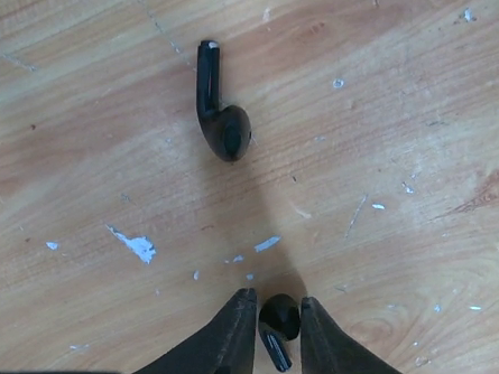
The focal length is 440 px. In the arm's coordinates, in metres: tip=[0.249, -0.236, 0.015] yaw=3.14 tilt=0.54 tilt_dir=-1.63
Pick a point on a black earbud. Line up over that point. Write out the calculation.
Black earbud: at (227, 128)
Where the gripper would land: (274, 304)
Offset right in the picture ≈ -0.014 m
Offset up in the picture ≈ 0.059 m
Picture right, in the arm's axes = (cos(yaw), sin(yaw)) = (cos(3.14), sin(3.14)) = (-1.000, 0.002)
Picture up, in the arm's axes = (-sin(yaw), cos(yaw)) = (-0.002, -1.000)
Move = offset right × picture right + offset up × picture up = -0.014 × (-1.000, 0.002) + 0.059 × (-0.002, -1.000) = (0.014, -0.059) m
Goal = tip + move = (0.249, -0.236) + (0.014, -0.059) = (0.263, -0.295) m
Distance to move = √(0.014² + (-0.059)²) = 0.061 m
Lined up to begin with (within 0.02 m)? 0.061 ≥ 0.02, so no
